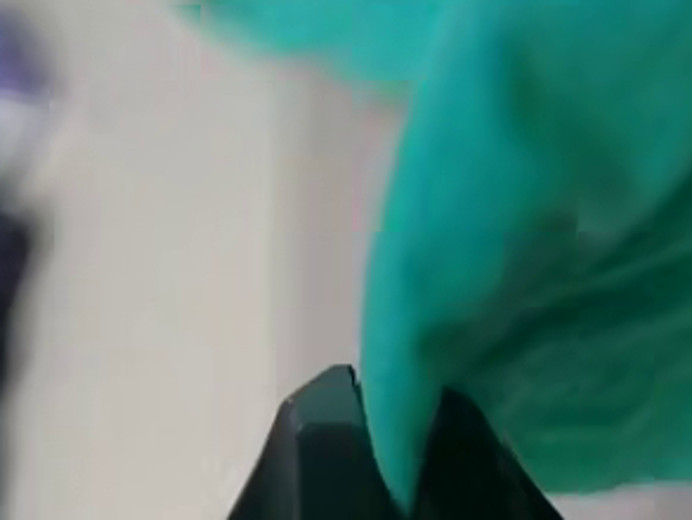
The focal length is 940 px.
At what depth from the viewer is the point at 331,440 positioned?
0.236 feet

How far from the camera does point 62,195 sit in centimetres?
50.9

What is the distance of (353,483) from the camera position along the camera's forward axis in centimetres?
6.9

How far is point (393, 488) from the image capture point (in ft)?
0.228

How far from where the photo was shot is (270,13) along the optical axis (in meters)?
0.290

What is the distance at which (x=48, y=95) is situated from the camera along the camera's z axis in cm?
51.1
